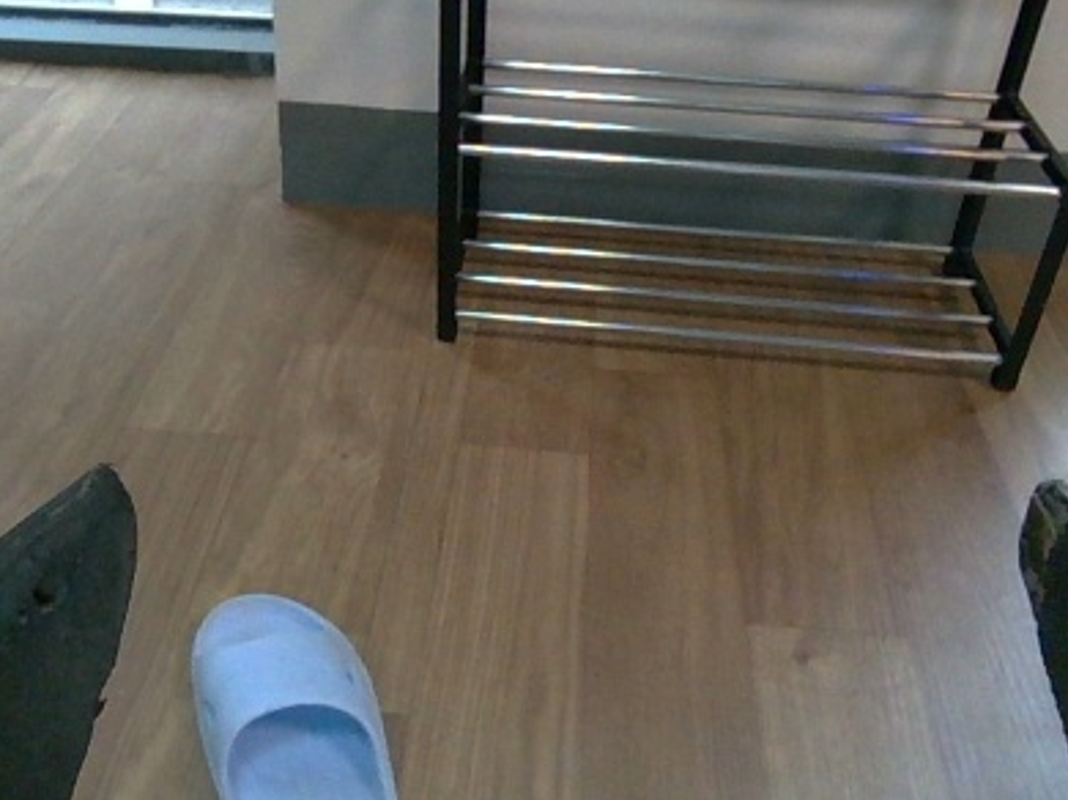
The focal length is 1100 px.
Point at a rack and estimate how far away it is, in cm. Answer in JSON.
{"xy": [521, 272], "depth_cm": 103.9}
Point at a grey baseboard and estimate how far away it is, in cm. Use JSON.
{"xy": [346, 152], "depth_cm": 111.6}
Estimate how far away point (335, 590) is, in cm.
72.1
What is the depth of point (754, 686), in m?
0.662
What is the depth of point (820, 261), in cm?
109.0
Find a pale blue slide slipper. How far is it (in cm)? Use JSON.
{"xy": [291, 724], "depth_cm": 62.2}
